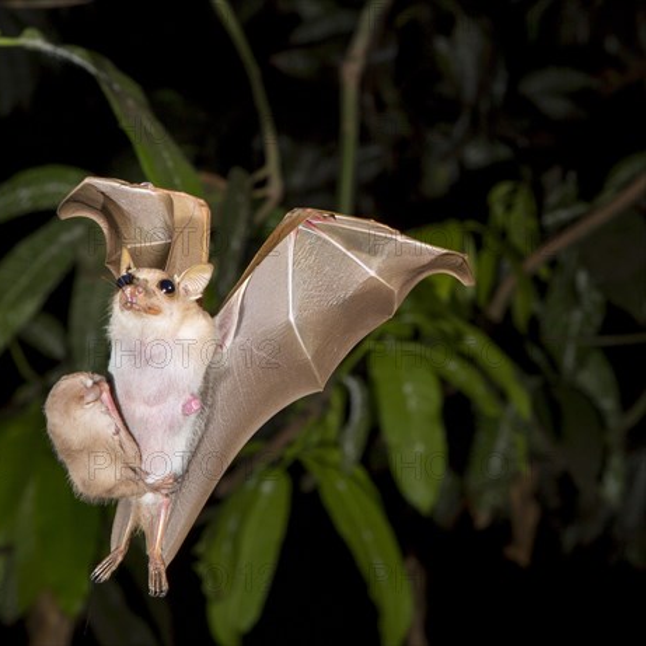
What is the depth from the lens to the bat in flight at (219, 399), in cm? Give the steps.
Edge pixels: (93, 579), (466, 260)
Actual size parallel to the image plane ≈ 16.5 cm
Size in the image = sqrt((466 - 93)^2 + (579 - 260)^2) = 491 px
Focal length ≈ 3900 px
Depth = focal length * actual size / size in the image = 3900 * 16.5 / 491 = 131.1 cm
